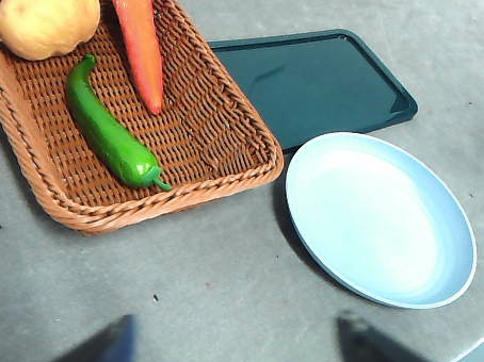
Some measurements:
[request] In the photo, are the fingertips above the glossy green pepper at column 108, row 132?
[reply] no
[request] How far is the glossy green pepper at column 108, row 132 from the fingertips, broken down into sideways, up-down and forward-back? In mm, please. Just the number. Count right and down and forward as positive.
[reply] [-101, -11, +266]
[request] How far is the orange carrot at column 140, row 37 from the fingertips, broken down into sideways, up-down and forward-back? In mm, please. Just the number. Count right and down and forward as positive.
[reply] [-89, -82, +358]
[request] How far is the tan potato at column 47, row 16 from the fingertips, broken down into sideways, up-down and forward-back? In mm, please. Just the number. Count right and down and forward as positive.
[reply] [-156, -97, +318]
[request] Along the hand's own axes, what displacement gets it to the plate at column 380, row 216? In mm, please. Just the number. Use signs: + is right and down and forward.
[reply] [+142, +85, +346]
